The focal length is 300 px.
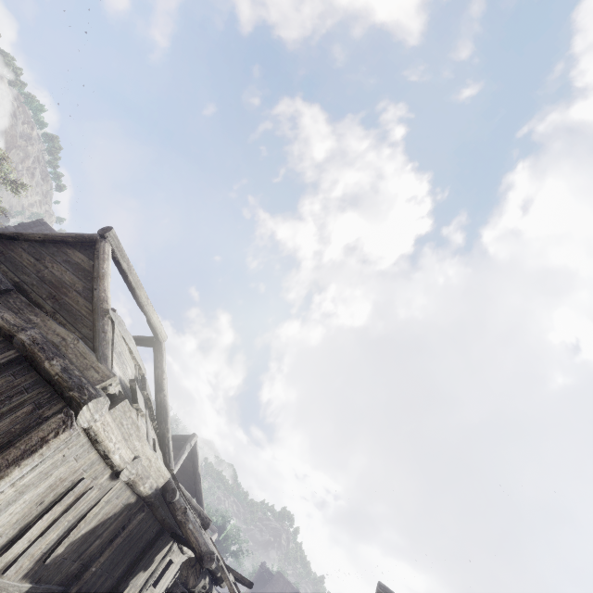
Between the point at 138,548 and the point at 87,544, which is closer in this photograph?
the point at 87,544

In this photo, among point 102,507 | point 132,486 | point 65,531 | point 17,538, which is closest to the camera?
point 17,538

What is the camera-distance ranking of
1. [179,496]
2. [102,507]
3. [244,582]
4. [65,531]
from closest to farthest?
[65,531] → [102,507] → [179,496] → [244,582]

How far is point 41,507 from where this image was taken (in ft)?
17.3

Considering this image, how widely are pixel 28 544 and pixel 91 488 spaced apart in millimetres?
1093

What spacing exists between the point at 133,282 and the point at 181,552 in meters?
11.6

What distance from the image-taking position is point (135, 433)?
262 inches

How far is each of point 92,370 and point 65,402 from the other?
2.38ft

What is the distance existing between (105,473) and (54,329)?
10.8ft

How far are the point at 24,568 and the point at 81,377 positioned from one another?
140 inches

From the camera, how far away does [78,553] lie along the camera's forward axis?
22.0 ft

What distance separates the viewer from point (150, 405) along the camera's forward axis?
26.7 feet

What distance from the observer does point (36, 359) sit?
18.6 ft

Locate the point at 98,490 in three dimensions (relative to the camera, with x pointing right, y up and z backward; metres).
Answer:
(-4.27, -4.19, -6.39)

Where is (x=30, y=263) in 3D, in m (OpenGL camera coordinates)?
(-7.31, 0.90, -8.14)

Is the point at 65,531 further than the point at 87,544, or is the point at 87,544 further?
the point at 87,544

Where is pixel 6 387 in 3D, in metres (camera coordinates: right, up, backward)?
(-5.14, -1.62, -5.25)

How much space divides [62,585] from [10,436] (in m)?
4.88

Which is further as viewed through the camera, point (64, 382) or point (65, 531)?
point (65, 531)

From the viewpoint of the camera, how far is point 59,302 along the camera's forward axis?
7160 millimetres

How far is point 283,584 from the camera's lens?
40656 millimetres

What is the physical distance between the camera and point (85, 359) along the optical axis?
5.95 m

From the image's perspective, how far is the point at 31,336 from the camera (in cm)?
604
